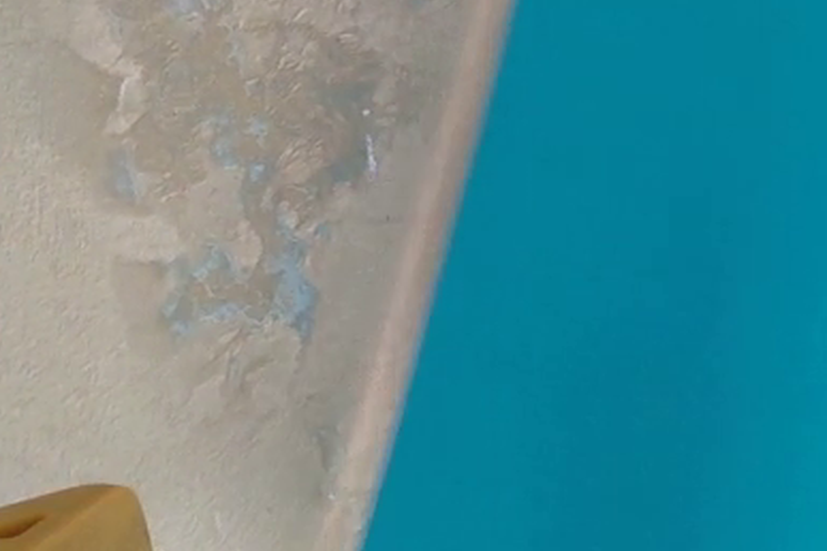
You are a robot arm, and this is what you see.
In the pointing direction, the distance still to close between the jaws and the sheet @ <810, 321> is 3.7 in.
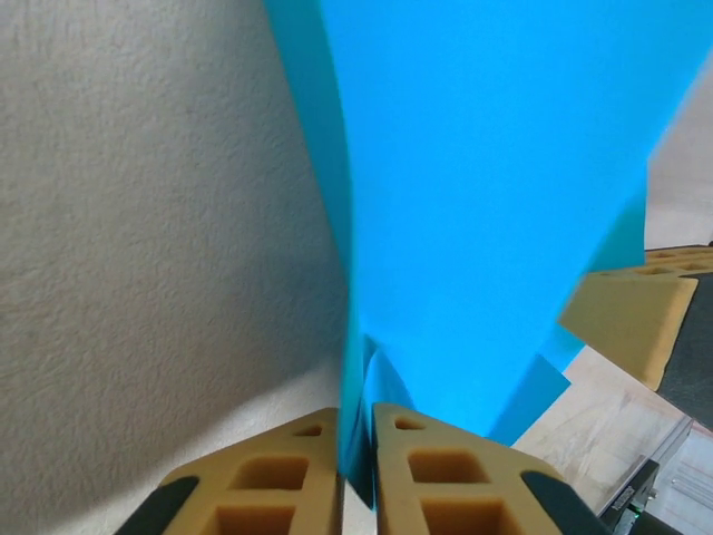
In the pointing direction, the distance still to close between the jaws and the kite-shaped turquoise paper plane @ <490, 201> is 1.9 in.
